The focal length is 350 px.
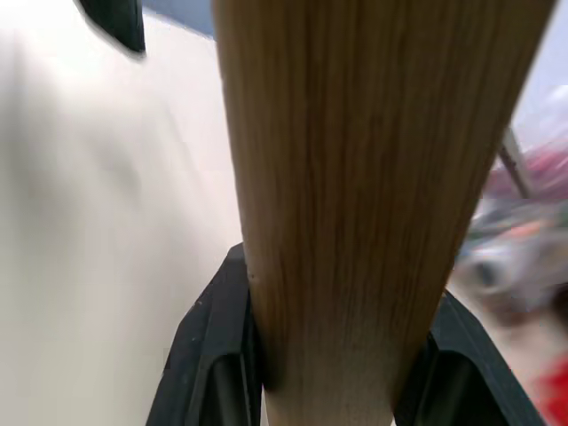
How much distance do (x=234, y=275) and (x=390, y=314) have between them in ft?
0.102

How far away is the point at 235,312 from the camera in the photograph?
6.3 cm

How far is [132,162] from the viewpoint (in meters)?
0.264

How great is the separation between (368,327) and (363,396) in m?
0.019

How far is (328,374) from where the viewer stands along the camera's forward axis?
6.3cm

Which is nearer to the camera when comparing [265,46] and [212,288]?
[265,46]

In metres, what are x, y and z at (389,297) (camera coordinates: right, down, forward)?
(0.017, 0.013, 0.054)

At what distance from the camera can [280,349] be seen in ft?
0.205

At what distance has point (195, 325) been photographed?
2.41 inches

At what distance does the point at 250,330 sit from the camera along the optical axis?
0.062 metres

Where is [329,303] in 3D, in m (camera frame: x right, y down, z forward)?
(0.008, 0.014, 0.055)

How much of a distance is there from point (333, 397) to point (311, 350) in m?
0.015

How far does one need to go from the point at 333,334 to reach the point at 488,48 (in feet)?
0.149

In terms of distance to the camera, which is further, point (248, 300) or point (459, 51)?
point (248, 300)

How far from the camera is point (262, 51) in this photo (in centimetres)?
3.9

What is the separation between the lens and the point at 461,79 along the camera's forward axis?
3.9 cm

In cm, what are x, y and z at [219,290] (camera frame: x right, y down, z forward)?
(-1.2, 1.5, 6.8)

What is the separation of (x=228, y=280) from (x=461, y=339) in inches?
1.72

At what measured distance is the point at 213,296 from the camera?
6.7 centimetres
